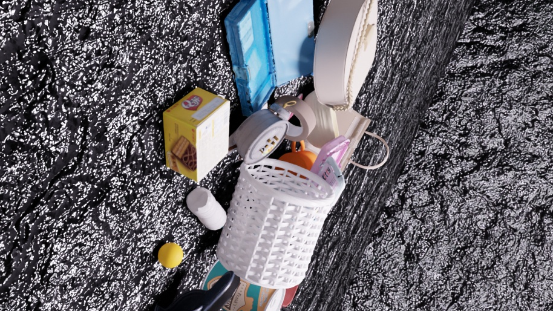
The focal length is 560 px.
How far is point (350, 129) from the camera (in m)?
1.344
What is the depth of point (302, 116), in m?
1.083
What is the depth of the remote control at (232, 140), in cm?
102.2
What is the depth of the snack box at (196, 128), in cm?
81.8
